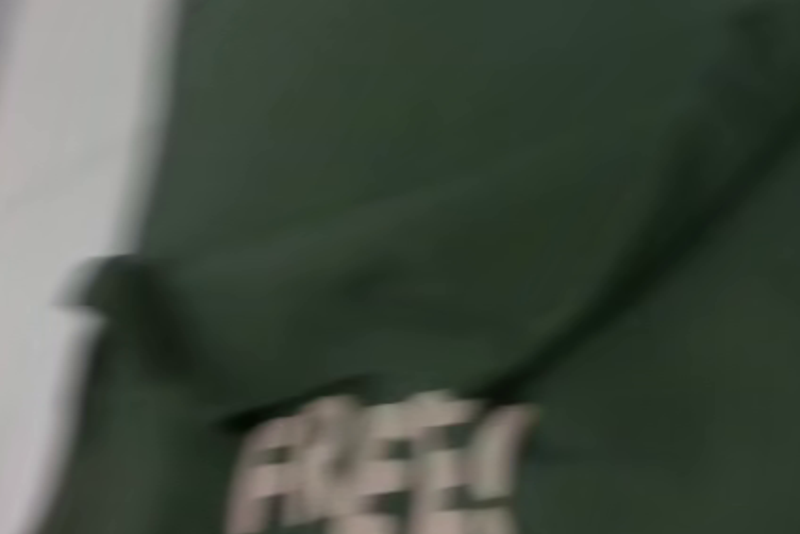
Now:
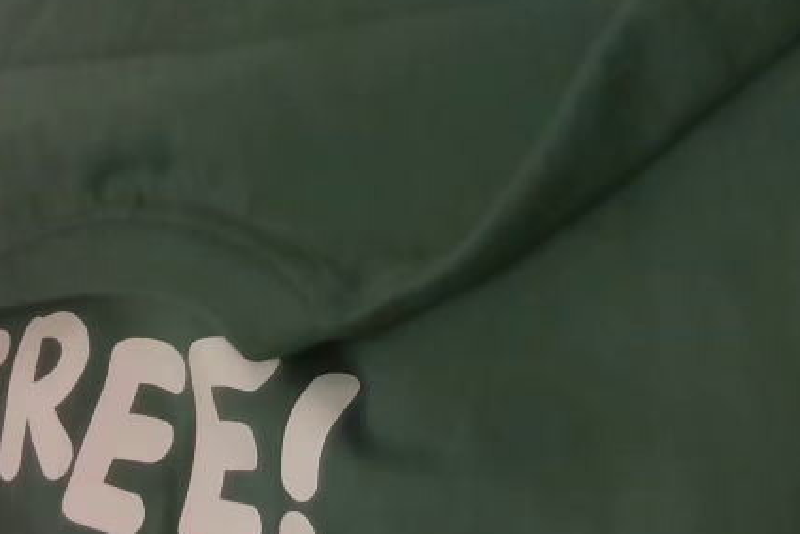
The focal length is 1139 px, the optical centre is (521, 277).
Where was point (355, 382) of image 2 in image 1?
[537, 407]
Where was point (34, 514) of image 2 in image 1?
out of view
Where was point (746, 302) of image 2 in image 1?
[792, 300]
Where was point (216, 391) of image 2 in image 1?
[437, 430]
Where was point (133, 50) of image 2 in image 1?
[365, 196]
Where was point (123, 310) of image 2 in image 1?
[371, 385]
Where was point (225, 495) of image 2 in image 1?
[448, 506]
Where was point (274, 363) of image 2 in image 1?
[478, 402]
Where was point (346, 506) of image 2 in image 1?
[530, 499]
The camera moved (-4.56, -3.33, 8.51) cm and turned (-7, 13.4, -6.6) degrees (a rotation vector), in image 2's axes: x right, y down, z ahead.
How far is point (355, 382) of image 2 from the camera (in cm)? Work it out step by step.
Same point in image 1: (537, 407)
Lens distortion: small
With the camera's turn undone = (537, 407) rotated by (7, -13.4, 6.6) degrees = (260, 254)
Parallax in y = 254 - 382 = -128 px
Pixels from centre = 254 - 277 = -23 px
Depth = (focal length × move down - pixels from centre × move ahead) / parallax = (1139 × (-3.33) - (-23) × 8.51) / (-128) = (-3792.87 - (-195.73)) / (-128) = -3597.14 / (-128) = 28.1 cm
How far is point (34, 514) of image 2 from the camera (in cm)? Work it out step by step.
Same point in image 1: out of view, so can't triangulate
Estimated depth ≈ 33.1 cm
